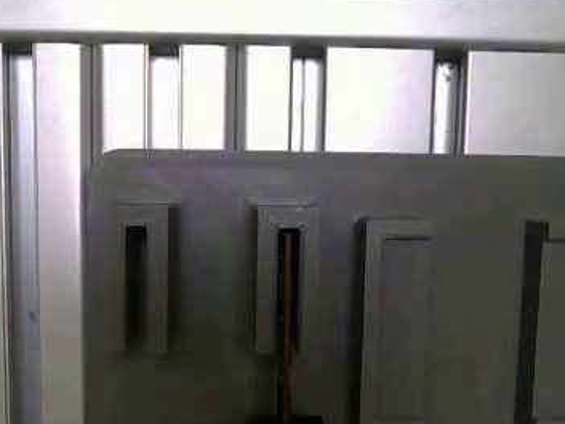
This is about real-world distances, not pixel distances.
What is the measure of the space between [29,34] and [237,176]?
0.069 m

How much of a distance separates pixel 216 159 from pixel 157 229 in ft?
0.096

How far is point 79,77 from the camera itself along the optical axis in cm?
17.2

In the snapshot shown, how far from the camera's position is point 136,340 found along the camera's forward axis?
0.159 metres

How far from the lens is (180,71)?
0.175 metres

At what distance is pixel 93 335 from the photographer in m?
0.166

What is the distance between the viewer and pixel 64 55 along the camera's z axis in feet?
0.562

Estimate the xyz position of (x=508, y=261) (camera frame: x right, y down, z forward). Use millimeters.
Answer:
(60, 14, 174)

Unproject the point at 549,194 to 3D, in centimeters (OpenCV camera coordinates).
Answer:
(7.1, -0.4, 17.5)

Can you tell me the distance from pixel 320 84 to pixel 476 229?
58 millimetres

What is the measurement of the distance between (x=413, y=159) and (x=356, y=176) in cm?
1.6

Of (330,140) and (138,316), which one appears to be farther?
(330,140)

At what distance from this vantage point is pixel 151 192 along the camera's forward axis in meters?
0.164

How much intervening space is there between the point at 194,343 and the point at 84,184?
0.053 m

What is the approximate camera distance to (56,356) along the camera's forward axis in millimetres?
171

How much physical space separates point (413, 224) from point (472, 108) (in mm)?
40

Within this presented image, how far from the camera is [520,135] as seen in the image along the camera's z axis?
18.3 centimetres

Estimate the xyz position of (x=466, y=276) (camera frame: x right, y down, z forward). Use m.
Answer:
(0.049, 0.017, 0.173)

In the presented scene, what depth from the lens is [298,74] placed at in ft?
0.588

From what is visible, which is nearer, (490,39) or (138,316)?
(138,316)
